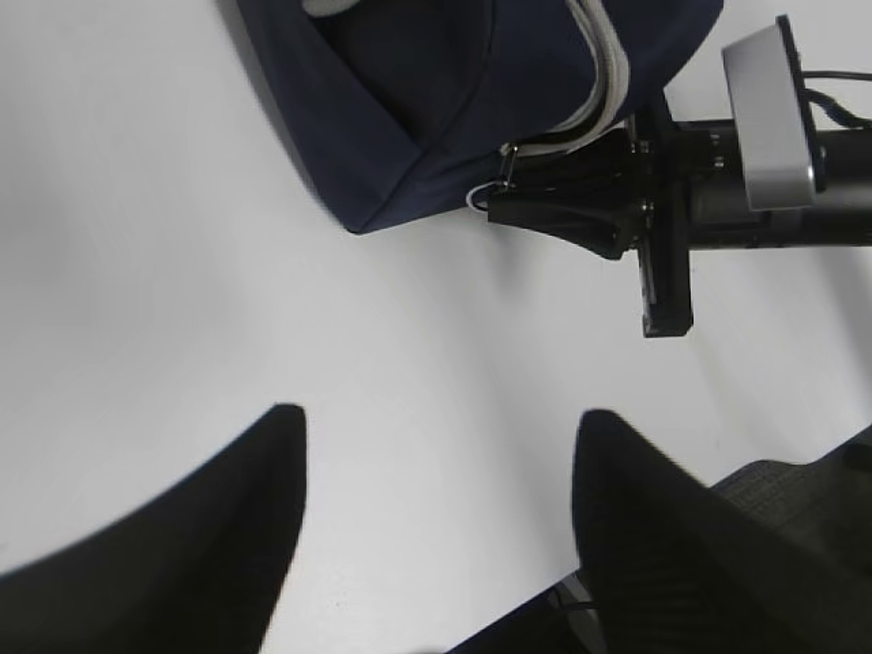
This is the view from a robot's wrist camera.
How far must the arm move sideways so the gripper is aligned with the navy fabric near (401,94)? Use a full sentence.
The left/right gap between the gripper fingers and the navy fabric near (401,94) measures 2 centimetres left.
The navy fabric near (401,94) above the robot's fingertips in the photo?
Yes.
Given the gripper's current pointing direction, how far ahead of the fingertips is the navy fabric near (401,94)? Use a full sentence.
The remaining forward travel before the fingers are even with the navy fabric near (401,94) is 19 centimetres.
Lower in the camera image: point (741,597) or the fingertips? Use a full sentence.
In the camera image, point (741,597) appears lower than the fingertips.
